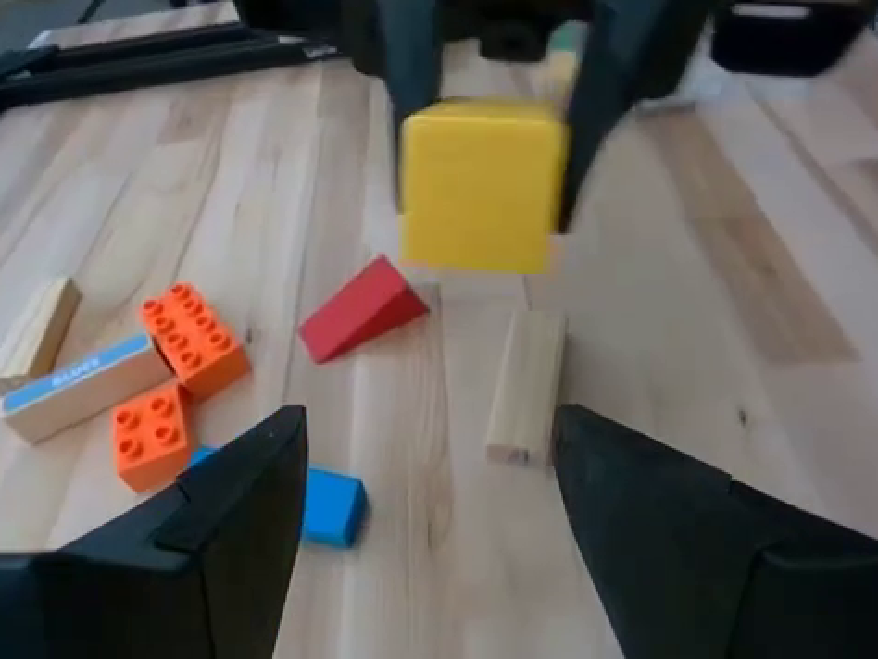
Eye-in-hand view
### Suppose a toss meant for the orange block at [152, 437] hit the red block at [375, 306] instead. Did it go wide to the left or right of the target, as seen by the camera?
right

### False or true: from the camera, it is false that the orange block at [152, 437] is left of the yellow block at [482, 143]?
false

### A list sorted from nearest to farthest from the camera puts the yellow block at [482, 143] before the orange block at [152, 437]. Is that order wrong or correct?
correct

